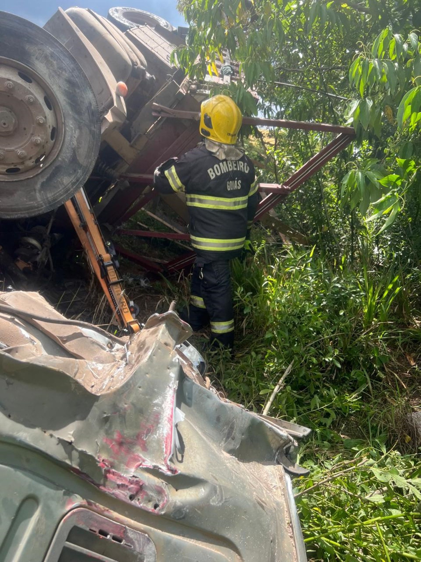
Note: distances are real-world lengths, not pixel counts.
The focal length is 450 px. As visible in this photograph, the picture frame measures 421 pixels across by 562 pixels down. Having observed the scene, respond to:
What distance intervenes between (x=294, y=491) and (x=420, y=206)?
7.07 feet

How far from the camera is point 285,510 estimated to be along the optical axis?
1.29 m

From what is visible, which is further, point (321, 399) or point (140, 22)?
point (140, 22)

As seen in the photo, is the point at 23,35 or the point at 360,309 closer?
the point at 23,35

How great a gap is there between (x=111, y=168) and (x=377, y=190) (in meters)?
2.13

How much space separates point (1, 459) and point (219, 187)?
93.0 inches

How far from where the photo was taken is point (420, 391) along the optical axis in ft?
8.96

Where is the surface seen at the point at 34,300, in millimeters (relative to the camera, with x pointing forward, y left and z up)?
(1952, 768, -85)

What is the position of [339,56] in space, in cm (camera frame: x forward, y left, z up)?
(352, -101, 176)

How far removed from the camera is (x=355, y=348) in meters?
2.81

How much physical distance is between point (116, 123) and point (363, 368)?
7.22 feet

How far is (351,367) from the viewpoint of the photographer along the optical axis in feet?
9.36

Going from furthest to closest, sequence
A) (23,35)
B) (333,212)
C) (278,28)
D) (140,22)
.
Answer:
(140,22) → (333,212) → (278,28) → (23,35)

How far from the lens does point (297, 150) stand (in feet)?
13.6

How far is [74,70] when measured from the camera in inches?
90.3

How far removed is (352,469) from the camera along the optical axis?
2037 mm

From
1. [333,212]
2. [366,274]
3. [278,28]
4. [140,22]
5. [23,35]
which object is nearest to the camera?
[23,35]

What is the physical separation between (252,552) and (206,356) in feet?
6.56

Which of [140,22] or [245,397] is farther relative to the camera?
[140,22]

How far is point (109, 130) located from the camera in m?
2.96

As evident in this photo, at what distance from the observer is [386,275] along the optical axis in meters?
3.21

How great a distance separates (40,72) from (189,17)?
111 centimetres

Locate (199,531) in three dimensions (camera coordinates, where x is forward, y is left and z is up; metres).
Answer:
(1.07, 0.03, -0.60)
